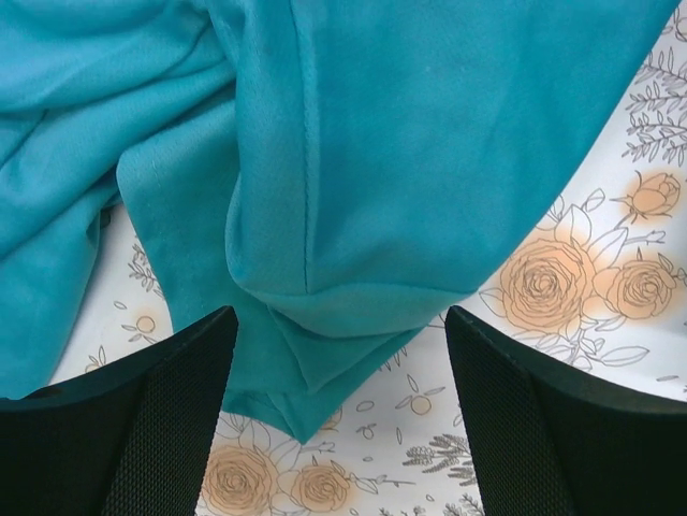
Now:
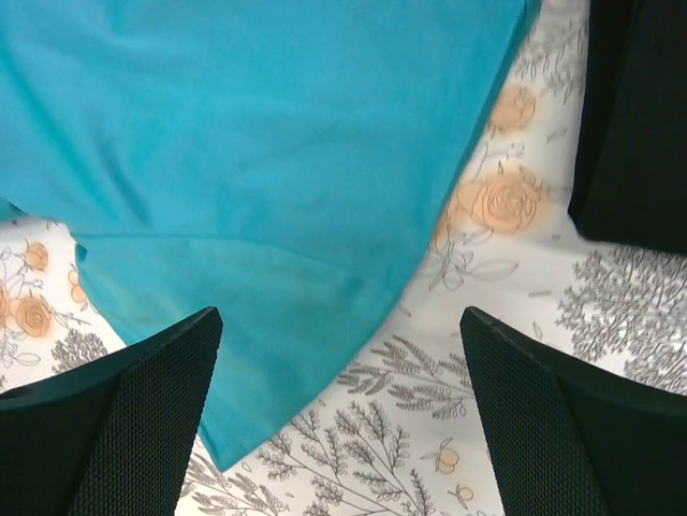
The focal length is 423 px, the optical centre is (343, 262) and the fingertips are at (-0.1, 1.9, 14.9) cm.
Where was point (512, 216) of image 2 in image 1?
[647, 302]
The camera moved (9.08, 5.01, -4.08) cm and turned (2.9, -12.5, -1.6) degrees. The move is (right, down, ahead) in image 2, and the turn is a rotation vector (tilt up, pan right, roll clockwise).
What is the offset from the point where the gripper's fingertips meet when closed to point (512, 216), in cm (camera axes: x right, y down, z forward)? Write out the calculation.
Same point in image 1: (647, 302)
Lens distortion: small
With the camera's turn undone = (647, 302) rotated by (-2.9, 12.5, 1.6) degrees = (818, 347)
Shift in x = 818 − 512 = 306 px
Pixels from centre = 818 − 343 = 475 px
Depth = (focal length × move right − pixels from centre × move ahead) / shift = (423 × 9.08 − 475 × (-4.08)) / 306 = (3840.84 − (-1938)) / 306 = 5778.84 / 306 = 18.9 cm
Right of the camera = (x − centre x) × depth / focal length = (512 − 343) × 18.9 / 423 = 7.6 cm
Down from the camera = (y − centre y) × depth / focal length = (216 − 262) × 18.9 / 423 = -2.1 cm
Offset = (right, down, depth) − fingertips = (7.6, -2.1, 18.9) − (-0.1, 1.9, 14.9) = (7.7, -4.0, 4.0) cm
Would closing now pinch that exact spot? no
